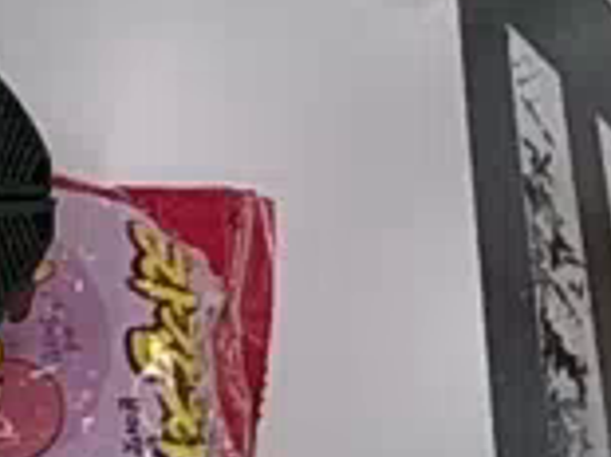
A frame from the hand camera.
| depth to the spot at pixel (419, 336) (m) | 0.46 |
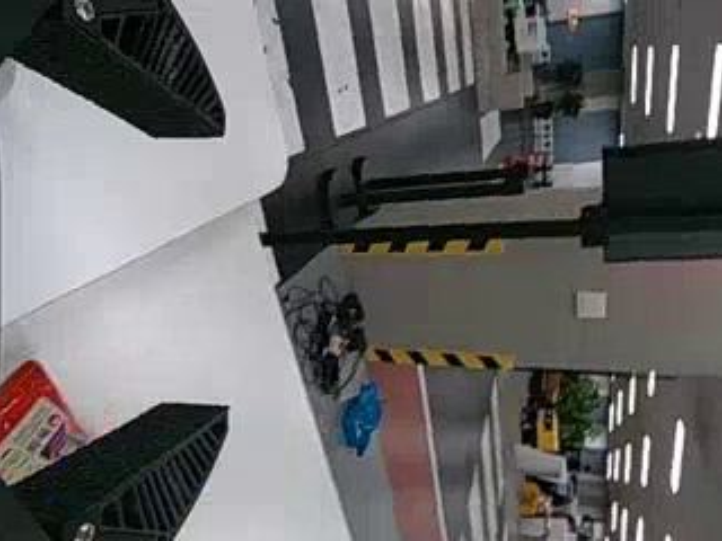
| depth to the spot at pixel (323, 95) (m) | 2.29 |
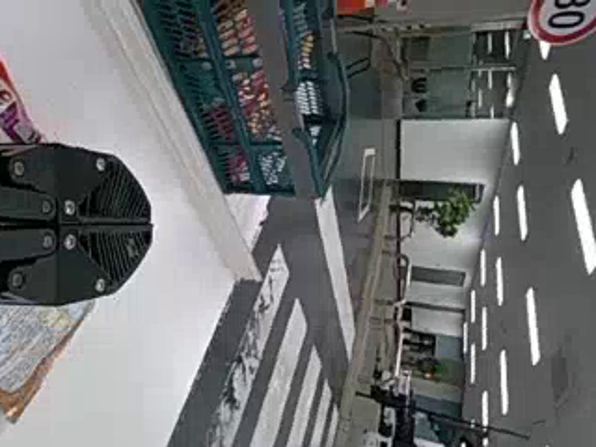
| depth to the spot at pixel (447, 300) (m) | 12.83 |
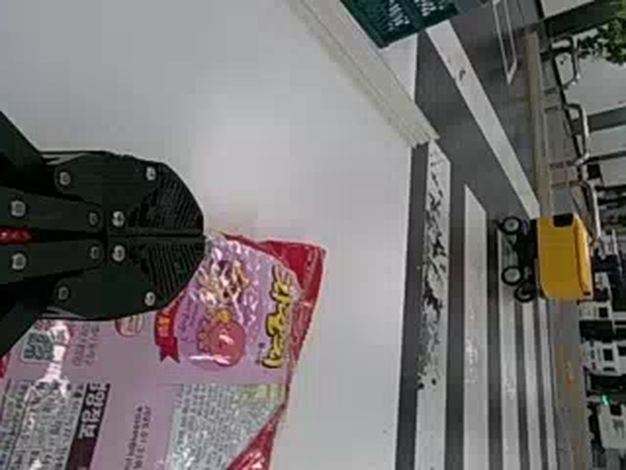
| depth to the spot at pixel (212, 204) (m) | 0.34 |
